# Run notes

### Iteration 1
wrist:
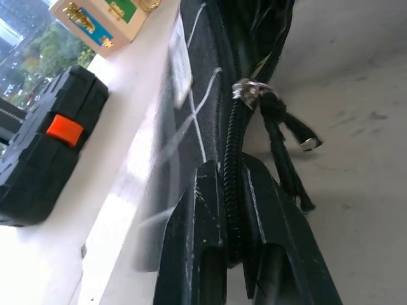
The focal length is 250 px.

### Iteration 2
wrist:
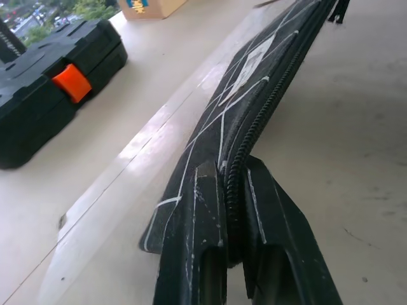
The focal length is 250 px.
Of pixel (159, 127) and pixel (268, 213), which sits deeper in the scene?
Pixel (159, 127).
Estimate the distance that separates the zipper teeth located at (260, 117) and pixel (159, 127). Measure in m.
0.174 m.
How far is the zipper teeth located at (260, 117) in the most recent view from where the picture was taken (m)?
0.080 m.
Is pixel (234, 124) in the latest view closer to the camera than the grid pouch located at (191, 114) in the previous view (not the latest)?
Yes.
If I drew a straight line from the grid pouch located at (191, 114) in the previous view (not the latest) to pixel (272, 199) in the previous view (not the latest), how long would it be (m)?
0.079 m.
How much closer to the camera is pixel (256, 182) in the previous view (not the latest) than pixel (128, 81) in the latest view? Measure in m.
0.257 m.
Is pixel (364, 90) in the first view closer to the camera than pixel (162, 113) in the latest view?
Yes.
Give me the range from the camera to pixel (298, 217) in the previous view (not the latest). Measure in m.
0.063 m.
